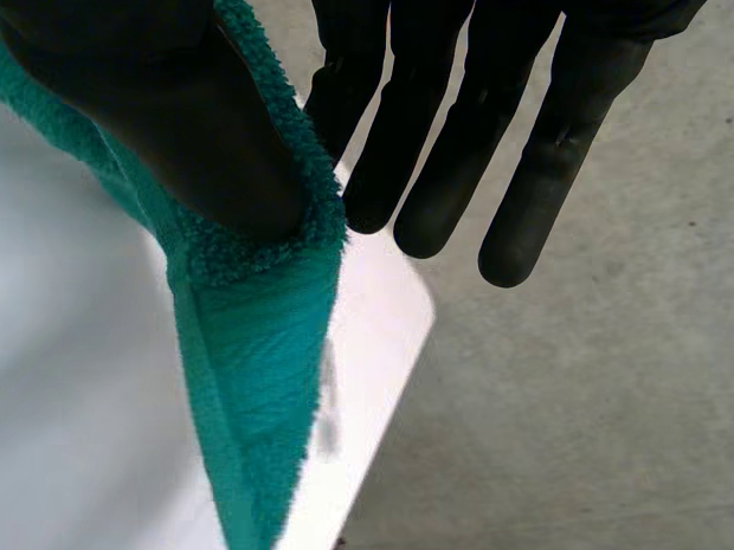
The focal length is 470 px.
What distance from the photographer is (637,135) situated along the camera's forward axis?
60.3 cm

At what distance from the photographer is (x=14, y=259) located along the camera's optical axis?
310 millimetres

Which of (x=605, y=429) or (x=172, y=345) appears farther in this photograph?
(x=605, y=429)

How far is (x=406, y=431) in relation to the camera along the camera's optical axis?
1.014m

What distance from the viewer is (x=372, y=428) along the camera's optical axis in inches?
21.47

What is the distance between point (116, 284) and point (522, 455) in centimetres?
82.3

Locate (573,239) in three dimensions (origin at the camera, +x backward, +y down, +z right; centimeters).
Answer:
(-69.4, -5.3, 30.6)

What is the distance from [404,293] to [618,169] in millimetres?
346

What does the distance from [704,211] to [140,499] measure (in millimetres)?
704

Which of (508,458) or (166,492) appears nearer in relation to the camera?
(166,492)

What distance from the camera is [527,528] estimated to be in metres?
0.999

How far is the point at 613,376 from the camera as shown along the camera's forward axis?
0.763 meters

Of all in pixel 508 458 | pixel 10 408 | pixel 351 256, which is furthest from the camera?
pixel 508 458

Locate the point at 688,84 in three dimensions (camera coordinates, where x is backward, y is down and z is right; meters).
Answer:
(-0.557, -0.229, 0.386)

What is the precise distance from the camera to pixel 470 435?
37.19 inches

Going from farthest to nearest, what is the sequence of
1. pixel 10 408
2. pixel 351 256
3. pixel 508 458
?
pixel 508 458
pixel 351 256
pixel 10 408

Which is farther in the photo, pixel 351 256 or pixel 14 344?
pixel 351 256

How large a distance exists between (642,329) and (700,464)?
273 mm

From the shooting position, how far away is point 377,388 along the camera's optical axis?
0.582 meters

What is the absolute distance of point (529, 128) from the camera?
0.655m

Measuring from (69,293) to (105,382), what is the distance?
0.069 meters

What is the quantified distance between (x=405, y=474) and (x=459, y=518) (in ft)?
0.521

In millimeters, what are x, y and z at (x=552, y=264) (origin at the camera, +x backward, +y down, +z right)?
(-721, -16, 285)
